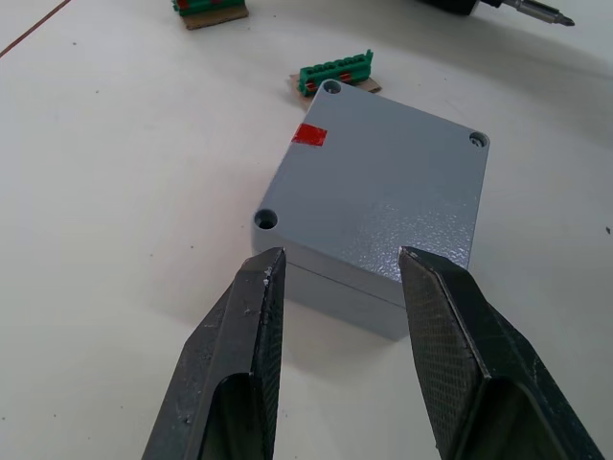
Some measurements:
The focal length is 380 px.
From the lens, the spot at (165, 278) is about 151 mm away.
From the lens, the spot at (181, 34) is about 225 mm away.
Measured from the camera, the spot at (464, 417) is 62 mm away.
